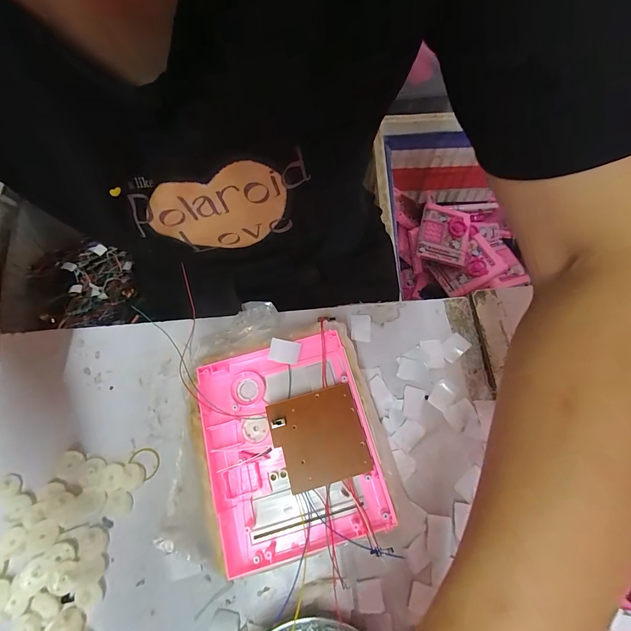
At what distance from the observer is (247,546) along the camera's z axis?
0.259 metres

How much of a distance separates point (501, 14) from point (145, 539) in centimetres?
45.3

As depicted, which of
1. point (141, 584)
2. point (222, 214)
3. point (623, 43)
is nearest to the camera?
point (623, 43)

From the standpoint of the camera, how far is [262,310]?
0.332m

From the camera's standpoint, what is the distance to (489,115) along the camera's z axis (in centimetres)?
20.2

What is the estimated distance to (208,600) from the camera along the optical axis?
276 mm

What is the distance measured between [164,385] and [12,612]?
20.5 cm

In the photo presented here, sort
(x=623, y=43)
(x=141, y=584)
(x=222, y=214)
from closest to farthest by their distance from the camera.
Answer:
1. (x=623, y=43)
2. (x=222, y=214)
3. (x=141, y=584)

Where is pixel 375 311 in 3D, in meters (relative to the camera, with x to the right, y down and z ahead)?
(0.064, -0.004, 0.358)

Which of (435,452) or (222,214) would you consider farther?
(435,452)

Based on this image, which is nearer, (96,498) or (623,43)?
(623,43)

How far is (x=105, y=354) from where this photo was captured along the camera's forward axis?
35.2 centimetres

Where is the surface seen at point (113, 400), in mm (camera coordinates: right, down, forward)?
(-205, 86, 338)

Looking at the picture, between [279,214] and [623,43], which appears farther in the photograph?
[279,214]

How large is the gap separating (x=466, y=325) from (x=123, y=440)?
362mm

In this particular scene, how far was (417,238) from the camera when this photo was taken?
0.906m

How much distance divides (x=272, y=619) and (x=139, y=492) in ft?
0.508

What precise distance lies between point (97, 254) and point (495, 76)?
759mm

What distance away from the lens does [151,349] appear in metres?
0.353

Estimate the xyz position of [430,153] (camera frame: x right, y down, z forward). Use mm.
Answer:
(308, -433, 893)

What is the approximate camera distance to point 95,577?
27.8cm

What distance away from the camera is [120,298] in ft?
2.234
